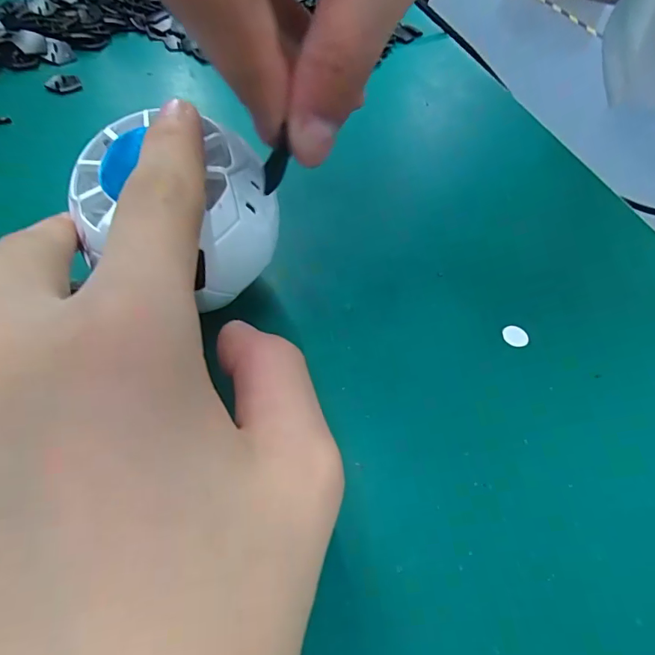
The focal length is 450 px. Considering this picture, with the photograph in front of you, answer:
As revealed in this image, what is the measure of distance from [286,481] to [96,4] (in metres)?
0.389

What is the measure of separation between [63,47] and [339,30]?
26.8cm

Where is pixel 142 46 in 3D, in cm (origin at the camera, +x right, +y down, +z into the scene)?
(-13.0, -19.7, 31.6)

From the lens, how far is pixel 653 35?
9.76 inches

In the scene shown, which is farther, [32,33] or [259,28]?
[32,33]

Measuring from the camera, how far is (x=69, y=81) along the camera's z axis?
0.265 metres

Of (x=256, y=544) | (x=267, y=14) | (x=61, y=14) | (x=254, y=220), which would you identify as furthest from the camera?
(x=61, y=14)

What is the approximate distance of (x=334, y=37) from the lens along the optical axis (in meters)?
0.106

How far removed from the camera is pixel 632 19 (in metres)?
0.248

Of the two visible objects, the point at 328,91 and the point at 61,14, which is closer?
the point at 328,91

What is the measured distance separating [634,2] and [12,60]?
355mm

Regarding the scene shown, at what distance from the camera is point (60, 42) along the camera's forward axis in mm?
283

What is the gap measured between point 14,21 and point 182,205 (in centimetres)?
30.1

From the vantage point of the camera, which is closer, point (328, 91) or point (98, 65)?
point (328, 91)

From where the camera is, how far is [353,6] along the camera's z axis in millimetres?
103

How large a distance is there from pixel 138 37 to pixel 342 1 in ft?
0.931

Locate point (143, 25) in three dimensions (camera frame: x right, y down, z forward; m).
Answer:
(-0.131, -0.215, 0.320)

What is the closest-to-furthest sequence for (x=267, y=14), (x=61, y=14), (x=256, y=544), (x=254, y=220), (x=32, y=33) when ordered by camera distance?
(x=256, y=544) → (x=267, y=14) → (x=254, y=220) → (x=32, y=33) → (x=61, y=14)

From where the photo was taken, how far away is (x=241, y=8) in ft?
0.311

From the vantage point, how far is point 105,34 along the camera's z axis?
0.993ft

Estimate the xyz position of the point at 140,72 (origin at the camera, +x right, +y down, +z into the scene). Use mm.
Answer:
(-129, -176, 310)

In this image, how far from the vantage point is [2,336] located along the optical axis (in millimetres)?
70
